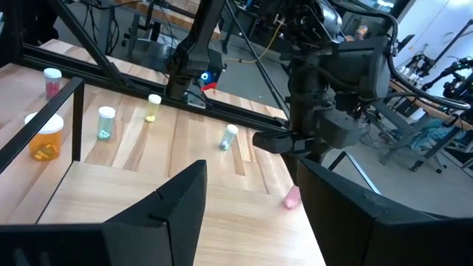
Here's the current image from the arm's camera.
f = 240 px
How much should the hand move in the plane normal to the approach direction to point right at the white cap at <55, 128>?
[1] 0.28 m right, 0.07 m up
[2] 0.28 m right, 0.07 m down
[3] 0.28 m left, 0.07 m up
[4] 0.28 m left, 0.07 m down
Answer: [4] 0.28 m left, 0.07 m down
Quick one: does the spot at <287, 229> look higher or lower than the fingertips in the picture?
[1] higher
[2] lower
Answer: [2] lower
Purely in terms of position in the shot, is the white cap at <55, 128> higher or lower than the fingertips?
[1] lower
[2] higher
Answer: [2] higher
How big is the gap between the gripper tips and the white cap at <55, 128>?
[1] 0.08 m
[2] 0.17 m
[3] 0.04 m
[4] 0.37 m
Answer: [4] 0.37 m
